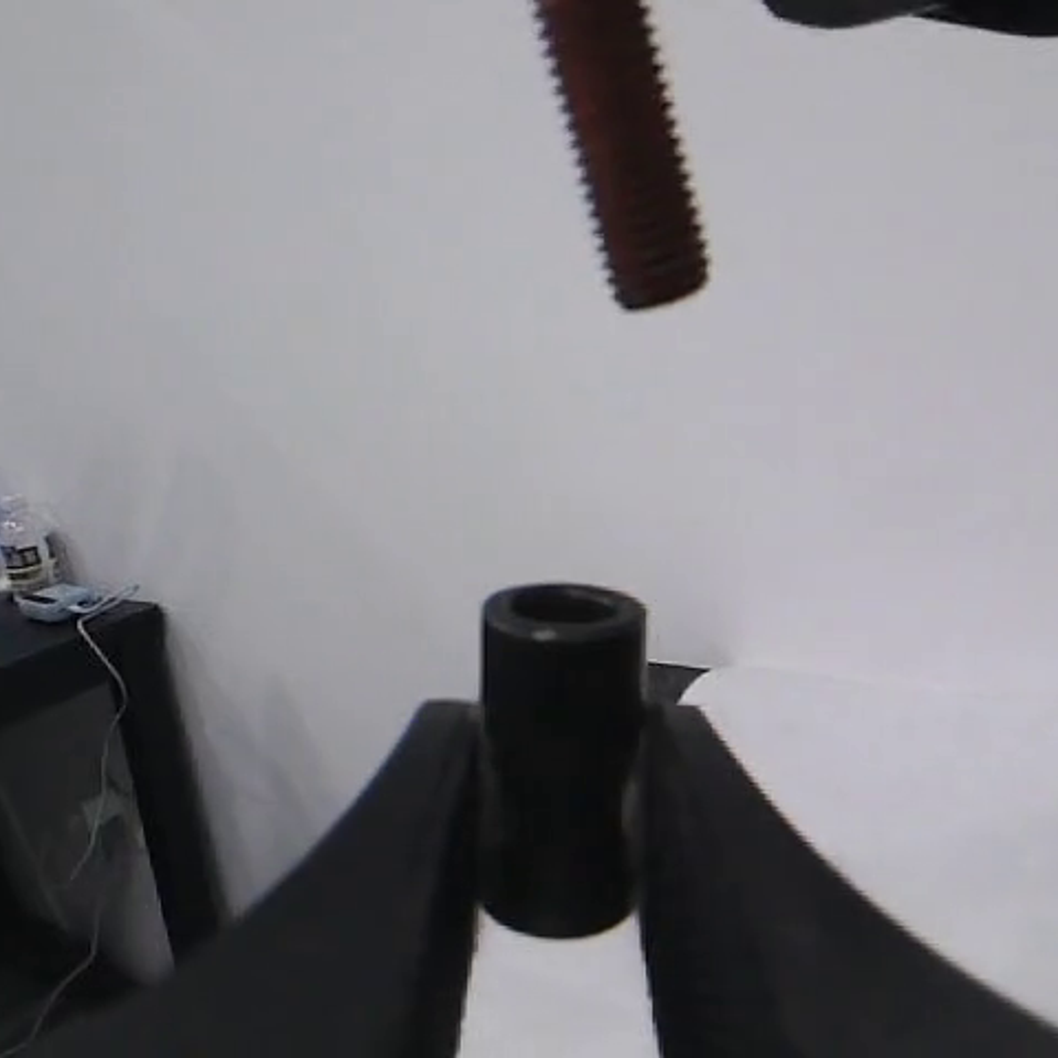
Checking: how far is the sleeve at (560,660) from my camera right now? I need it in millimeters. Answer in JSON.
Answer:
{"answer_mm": 105}
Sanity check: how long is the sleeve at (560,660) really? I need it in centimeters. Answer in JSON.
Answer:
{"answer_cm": 3}
